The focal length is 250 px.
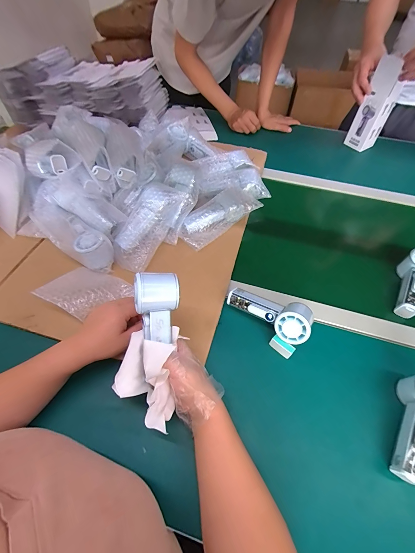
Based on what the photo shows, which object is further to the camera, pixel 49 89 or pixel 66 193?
pixel 49 89

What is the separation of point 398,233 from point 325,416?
114.8 cm

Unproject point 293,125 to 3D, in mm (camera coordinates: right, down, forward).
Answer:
(312, -544, 911)

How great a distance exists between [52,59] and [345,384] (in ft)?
3.404

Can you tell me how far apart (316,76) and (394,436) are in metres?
1.919

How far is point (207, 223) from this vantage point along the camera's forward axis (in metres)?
0.578

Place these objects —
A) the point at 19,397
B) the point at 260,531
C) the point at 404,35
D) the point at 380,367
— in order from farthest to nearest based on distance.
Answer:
the point at 404,35
the point at 380,367
the point at 19,397
the point at 260,531

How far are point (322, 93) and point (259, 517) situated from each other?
2.069 metres

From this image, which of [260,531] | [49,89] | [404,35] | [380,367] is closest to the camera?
[260,531]

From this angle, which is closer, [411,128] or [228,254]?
[228,254]

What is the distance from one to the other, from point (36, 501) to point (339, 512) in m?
0.366

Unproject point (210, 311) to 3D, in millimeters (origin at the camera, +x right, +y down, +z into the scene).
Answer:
(6, 68, 489)

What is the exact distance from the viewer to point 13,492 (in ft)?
0.715

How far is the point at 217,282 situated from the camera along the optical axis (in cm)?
52.9

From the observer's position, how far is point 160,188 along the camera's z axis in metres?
0.532

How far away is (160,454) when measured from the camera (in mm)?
368

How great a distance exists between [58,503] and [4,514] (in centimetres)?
3.8

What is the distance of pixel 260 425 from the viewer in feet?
1.298

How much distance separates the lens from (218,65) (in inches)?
34.61

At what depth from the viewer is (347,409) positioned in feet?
1.335

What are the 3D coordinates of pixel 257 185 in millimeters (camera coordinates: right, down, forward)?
(127, -231, 643)

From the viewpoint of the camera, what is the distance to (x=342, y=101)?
1602 millimetres

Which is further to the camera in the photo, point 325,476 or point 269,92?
point 269,92
